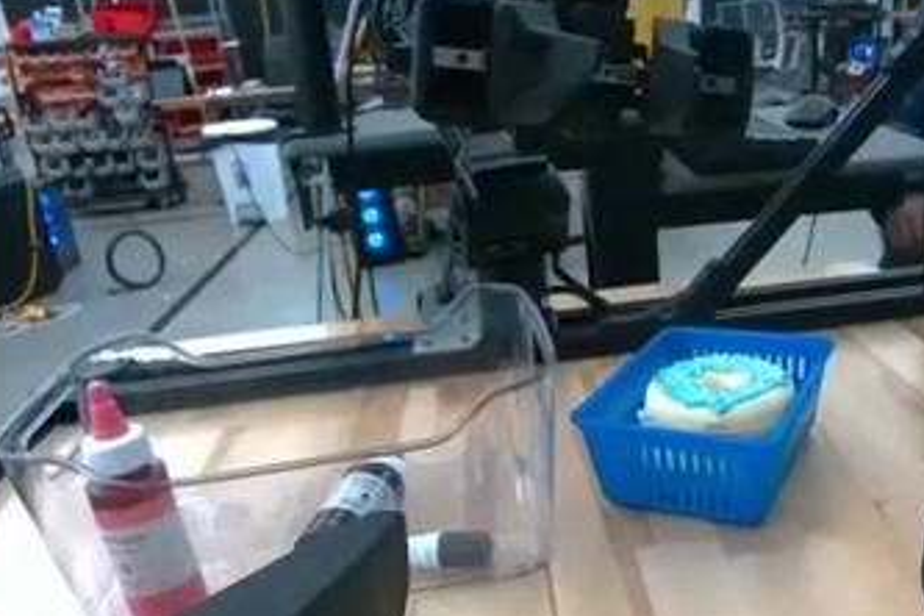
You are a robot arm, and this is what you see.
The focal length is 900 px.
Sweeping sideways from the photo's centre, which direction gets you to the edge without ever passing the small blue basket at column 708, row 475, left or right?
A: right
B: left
B
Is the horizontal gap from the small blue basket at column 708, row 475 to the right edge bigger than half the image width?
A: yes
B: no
B
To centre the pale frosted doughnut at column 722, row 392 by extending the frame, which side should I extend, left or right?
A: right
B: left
A
